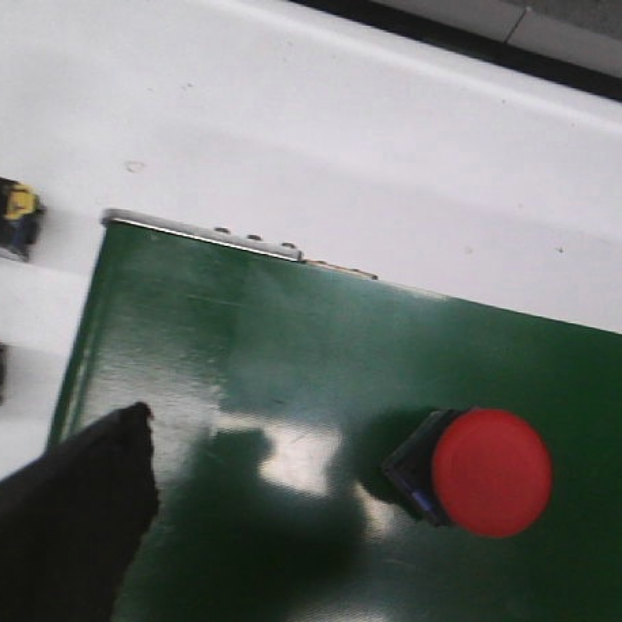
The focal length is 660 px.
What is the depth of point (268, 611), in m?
0.247
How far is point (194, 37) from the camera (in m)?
0.358
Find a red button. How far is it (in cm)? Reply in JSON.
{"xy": [492, 461], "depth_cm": 18.7}
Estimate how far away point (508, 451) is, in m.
0.188
